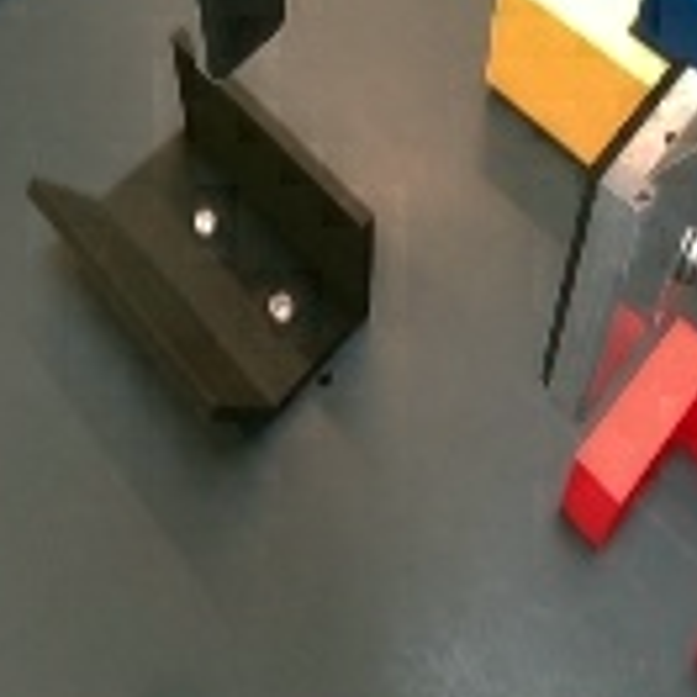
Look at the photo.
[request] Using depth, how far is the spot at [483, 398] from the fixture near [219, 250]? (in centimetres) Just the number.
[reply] 12.4
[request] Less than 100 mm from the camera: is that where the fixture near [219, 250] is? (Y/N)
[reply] N
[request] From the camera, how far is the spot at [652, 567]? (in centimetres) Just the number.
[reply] 30.7
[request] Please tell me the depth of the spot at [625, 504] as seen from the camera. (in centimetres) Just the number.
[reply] 29.6
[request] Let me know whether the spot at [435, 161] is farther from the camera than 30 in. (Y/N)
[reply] N
